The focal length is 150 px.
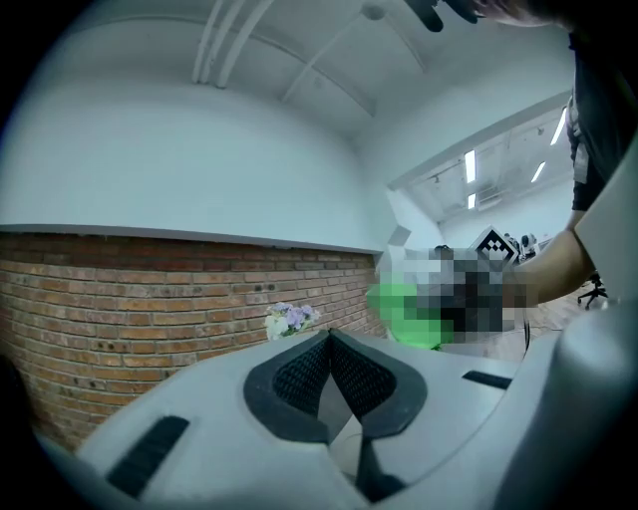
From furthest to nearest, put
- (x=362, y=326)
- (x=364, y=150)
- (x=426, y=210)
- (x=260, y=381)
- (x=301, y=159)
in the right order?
(x=426, y=210), (x=364, y=150), (x=362, y=326), (x=301, y=159), (x=260, y=381)

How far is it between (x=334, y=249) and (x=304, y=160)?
72.7cm

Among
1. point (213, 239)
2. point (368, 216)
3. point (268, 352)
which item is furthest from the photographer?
point (368, 216)

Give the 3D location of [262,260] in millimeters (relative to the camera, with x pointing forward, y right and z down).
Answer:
(790, -333, 27)

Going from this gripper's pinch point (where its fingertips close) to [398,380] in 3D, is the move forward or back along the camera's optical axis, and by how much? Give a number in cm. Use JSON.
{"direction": "back", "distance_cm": 6.1}

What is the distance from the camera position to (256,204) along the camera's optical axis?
70.7 centimetres

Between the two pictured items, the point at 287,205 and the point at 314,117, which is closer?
the point at 287,205

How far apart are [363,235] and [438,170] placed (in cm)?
274.5

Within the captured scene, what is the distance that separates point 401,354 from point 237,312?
0.748 meters

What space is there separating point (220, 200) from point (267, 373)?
0.761m

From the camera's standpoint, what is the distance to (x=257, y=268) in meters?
0.760

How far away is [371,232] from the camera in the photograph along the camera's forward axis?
4.449ft

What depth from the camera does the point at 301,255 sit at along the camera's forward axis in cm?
96.4

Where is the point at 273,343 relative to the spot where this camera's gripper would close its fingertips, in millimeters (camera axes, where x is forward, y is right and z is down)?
(-22, -41, 4)

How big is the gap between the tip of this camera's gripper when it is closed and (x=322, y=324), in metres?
0.881

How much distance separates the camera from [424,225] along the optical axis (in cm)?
304.3

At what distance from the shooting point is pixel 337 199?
1167 mm

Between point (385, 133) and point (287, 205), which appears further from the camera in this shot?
point (385, 133)

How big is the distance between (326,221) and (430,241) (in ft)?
9.963

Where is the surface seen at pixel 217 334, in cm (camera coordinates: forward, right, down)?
(54.5, -46.9, 34.9)

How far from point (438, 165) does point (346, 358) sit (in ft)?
6.227

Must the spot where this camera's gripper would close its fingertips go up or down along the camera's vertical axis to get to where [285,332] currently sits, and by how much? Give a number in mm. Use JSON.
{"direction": "down", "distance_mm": 222}

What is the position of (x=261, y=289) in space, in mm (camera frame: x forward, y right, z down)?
(741, -322, 176)

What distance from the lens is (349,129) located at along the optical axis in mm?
1665

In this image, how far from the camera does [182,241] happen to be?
0.551 metres

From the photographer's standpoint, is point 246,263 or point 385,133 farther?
point 385,133

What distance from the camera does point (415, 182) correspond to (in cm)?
274.6
